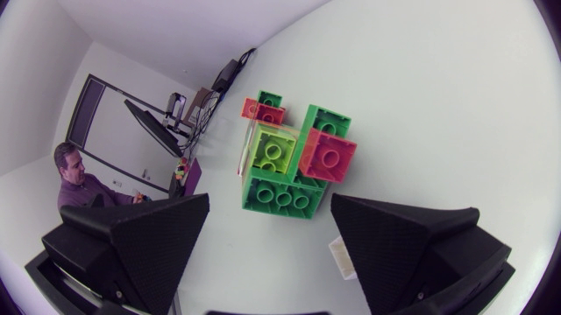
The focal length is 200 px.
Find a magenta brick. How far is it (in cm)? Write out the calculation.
Location: (328, 152)
Edge pixels: (319, 178), (333, 135)
Size in the image = √((333 − 319)² + (178 − 135)²) = 45 px
Physical size ≈ 3.1 cm
Depth = focal length × physical size / size in the image = 200 × 3.1 / 45 = 13.8 cm
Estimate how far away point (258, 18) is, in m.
0.594
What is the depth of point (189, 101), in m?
2.439
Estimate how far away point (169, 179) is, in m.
2.516
